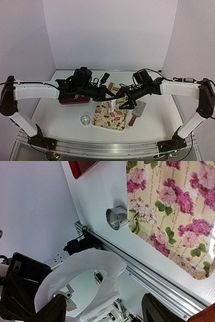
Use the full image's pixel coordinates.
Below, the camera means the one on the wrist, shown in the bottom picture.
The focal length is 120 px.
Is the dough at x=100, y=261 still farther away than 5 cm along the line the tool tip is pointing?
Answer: Nope.
